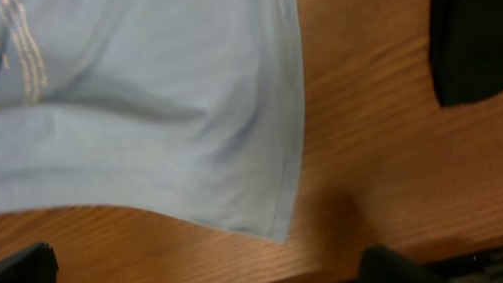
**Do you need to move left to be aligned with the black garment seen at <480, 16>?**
Nope.

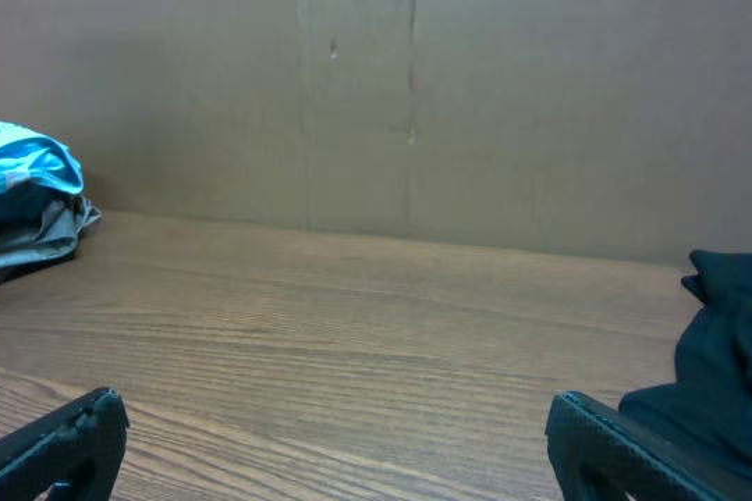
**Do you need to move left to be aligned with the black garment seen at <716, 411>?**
Nope.

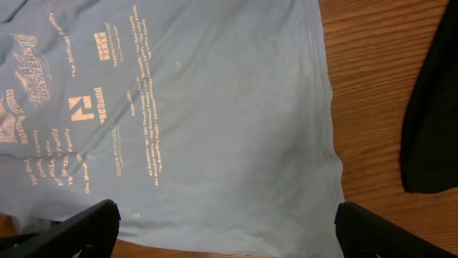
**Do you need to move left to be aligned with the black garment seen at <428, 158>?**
Nope.

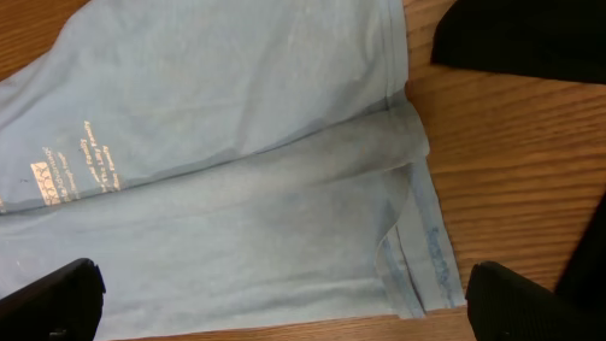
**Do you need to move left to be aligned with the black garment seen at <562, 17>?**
Nope.

